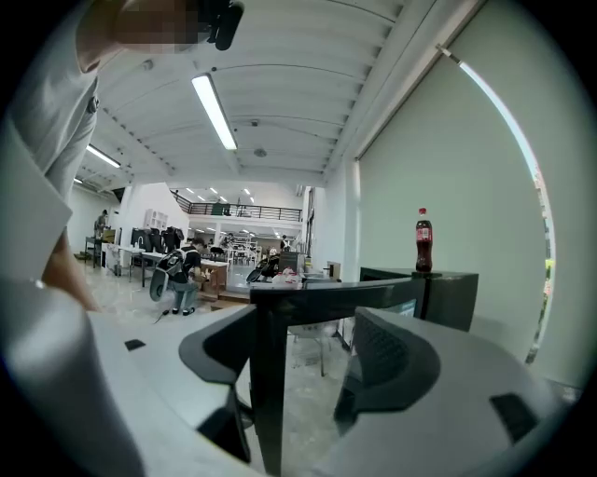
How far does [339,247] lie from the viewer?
2002mm

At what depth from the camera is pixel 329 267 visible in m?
2.021

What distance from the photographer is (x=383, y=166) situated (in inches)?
51.53

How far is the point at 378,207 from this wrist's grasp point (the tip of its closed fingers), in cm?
162.2

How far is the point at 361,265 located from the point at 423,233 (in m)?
1.354

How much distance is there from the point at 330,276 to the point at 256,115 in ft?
8.268

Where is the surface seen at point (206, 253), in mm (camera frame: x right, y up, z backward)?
(-2945, -424, -3807)

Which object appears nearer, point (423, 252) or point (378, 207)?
point (423, 252)

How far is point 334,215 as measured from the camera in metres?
2.311

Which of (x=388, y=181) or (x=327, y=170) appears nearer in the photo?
(x=388, y=181)

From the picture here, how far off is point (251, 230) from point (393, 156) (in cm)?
517.8

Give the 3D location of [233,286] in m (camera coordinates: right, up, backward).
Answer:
(-1.555, -1.047, -2.894)

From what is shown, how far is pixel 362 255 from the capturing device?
5.590ft

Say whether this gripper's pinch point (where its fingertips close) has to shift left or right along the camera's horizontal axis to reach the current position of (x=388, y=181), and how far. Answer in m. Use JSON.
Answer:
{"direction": "right", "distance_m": 0.879}

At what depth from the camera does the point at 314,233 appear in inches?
159.21

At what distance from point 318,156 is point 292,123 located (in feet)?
2.934

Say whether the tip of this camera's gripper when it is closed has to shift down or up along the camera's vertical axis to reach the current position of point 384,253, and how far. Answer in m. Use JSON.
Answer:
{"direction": "down", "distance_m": 0.084}

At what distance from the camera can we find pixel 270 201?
546.8 centimetres

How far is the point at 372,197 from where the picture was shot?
1.541 m

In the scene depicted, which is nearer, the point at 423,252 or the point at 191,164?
the point at 423,252

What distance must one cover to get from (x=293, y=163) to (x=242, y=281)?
308.6 cm

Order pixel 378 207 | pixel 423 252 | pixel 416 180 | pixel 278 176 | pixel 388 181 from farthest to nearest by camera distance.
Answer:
pixel 278 176 → pixel 378 207 → pixel 388 181 → pixel 416 180 → pixel 423 252

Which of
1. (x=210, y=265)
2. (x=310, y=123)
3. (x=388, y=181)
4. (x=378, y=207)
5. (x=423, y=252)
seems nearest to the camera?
(x=423, y=252)

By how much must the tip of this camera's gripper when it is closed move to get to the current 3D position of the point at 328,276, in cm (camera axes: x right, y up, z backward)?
(39.1, -48.2, -191.4)

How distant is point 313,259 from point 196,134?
3.834 meters

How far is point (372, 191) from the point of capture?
153.9 centimetres

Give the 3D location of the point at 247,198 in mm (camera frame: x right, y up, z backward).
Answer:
(-2259, 1691, -5417)
